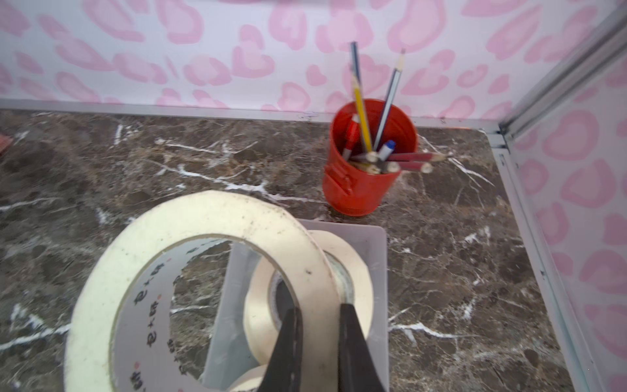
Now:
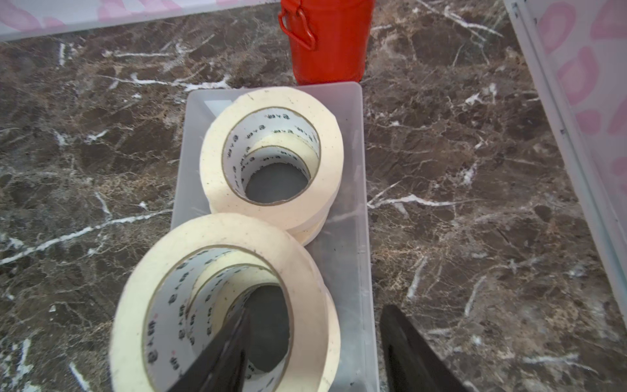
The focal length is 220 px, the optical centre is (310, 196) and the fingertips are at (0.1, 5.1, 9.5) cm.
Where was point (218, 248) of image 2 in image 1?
out of view
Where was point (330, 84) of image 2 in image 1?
[359, 224]
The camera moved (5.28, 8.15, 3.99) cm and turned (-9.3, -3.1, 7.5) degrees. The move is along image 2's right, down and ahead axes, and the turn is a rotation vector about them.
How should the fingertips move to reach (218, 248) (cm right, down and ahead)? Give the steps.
Same point in image 1: out of view, so can't triangulate
Depth ≈ 12.5 cm
Right of the camera ≈ -5.2 cm
Down from the camera ≈ 2.8 cm
Offset = (right, down, depth) − fingertips = (-5.2, 2.8, 12.5) − (0.1, 5.1, 9.5) = (-5.3, -2.3, 3.0) cm
Between the fingers? no
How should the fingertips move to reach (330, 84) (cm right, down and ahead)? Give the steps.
Same point in image 1: (359, 224)
Lens distortion: small, but non-square pixels can throw off triangulation
Depth ≈ 21.1 cm
Right of the camera ≈ 1.9 cm
Down from the camera ≈ -10.0 cm
Offset = (right, down, depth) − fingertips = (1.9, -10.0, 21.1) − (0.1, 5.1, 9.5) = (1.8, -15.1, 11.6) cm
Between the fingers? no
